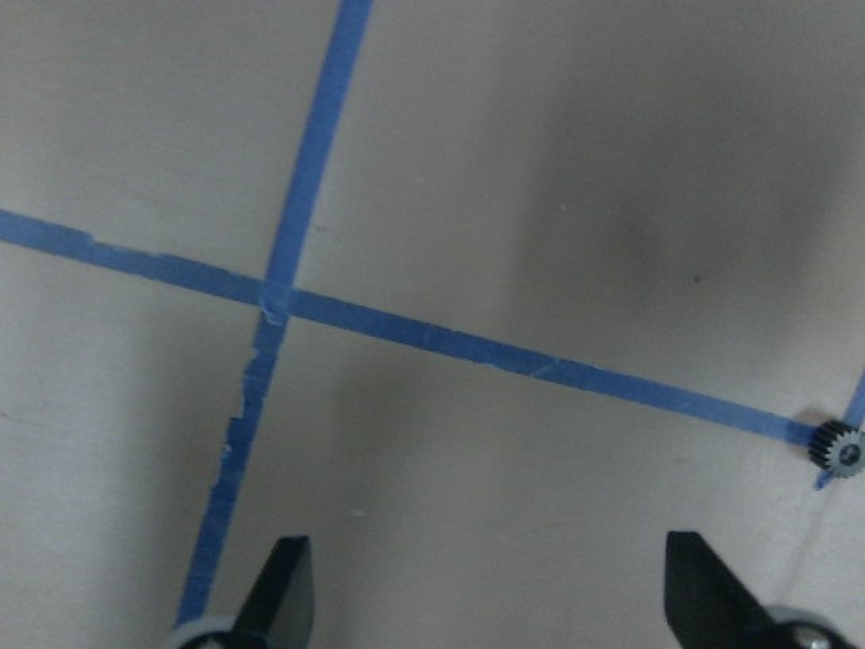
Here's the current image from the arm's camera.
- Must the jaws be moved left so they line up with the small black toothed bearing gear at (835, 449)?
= no
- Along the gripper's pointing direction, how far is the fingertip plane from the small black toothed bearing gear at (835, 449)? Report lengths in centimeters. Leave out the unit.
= 10.6
